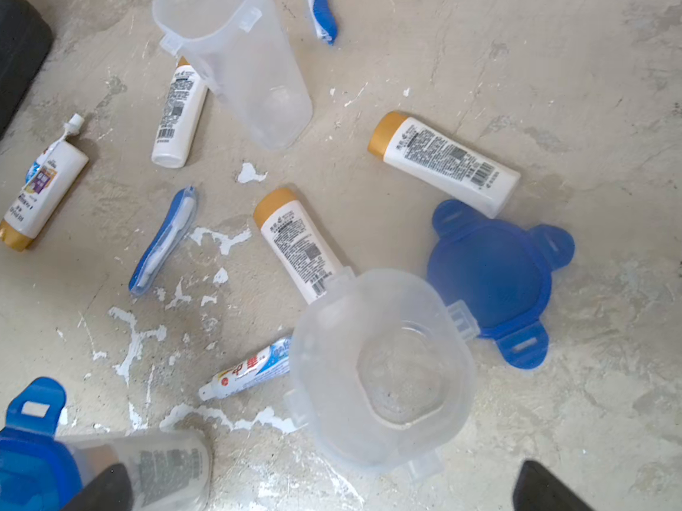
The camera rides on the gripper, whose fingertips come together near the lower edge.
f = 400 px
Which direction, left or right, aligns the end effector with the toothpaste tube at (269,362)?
Left
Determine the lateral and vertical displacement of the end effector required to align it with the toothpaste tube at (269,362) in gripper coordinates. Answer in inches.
Left: 1.6 in, then down: 4.8 in
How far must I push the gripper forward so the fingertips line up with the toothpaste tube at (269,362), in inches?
About 7.3 in
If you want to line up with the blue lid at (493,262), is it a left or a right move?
Right
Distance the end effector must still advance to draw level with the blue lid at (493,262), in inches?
About 8.1 in
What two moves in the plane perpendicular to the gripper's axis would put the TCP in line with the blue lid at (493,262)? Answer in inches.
Right: 5.1 in, then down: 1.9 in
